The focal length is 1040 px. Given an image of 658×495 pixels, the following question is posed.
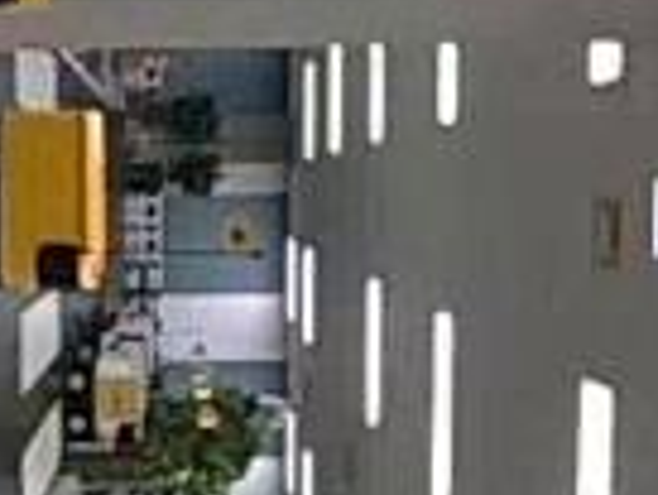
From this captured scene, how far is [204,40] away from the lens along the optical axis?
8.813 ft

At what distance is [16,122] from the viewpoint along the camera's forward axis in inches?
157.63

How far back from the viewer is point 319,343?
9.058 meters

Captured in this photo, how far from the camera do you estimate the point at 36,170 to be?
399.3 cm

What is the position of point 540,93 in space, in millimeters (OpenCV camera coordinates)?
(943, -707, 5043)

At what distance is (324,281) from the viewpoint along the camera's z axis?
9.127 metres

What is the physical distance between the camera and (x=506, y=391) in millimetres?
5516

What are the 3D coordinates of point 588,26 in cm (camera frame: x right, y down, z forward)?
(60.6, -53.1, 265.1)

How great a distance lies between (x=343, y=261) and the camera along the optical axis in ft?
30.222

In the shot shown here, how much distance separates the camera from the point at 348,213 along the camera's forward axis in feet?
30.363

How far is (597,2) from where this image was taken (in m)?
2.341

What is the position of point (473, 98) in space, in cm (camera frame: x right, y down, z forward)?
(78.0, -84.0, 612.6)
